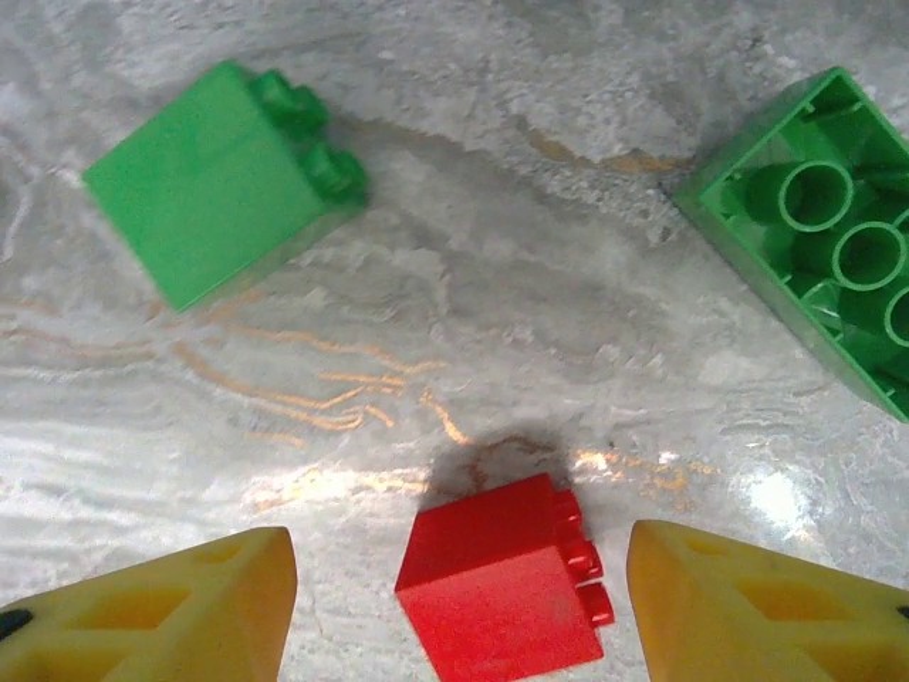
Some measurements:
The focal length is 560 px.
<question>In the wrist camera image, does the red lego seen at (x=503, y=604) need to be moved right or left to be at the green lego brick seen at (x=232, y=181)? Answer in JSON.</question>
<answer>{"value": "left"}</answer>
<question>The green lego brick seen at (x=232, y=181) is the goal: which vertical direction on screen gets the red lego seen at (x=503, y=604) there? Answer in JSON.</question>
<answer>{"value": "up"}</answer>
